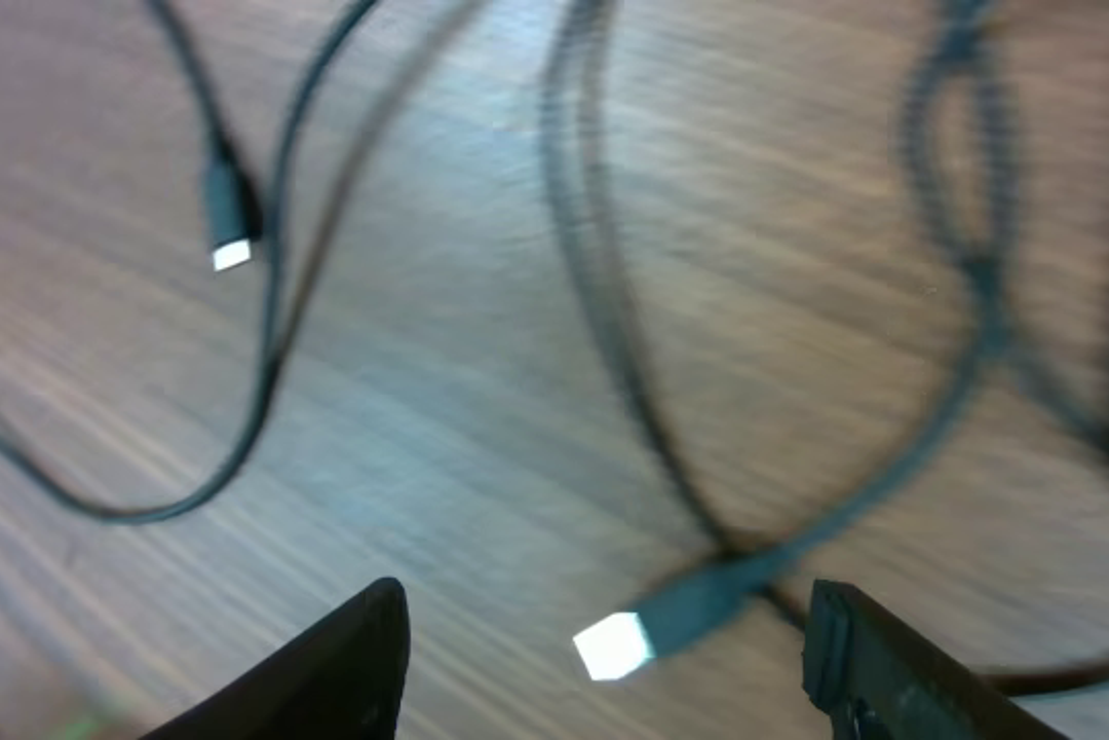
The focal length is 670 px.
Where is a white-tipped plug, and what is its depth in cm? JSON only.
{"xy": [613, 644], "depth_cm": 17.0}
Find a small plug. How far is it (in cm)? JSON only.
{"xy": [228, 194], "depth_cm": 18.9}
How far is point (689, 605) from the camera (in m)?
0.159
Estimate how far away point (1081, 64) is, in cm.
11.9
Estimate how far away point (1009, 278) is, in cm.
12.8
